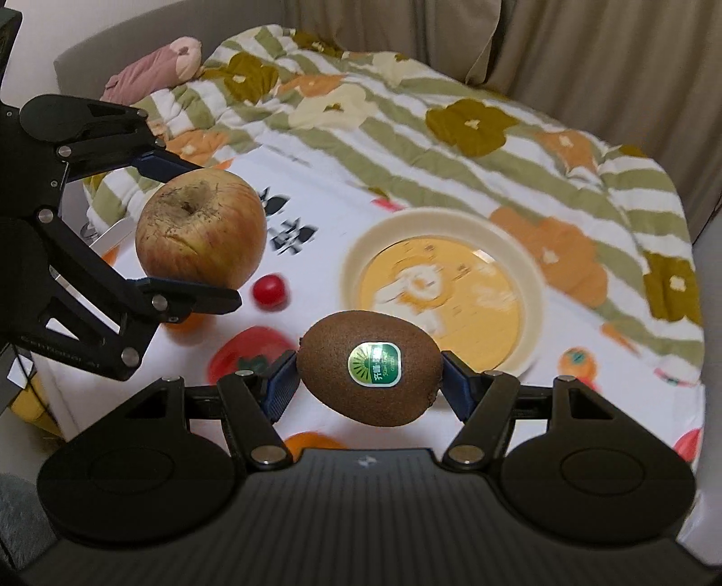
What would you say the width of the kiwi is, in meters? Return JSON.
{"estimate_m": 0.056}
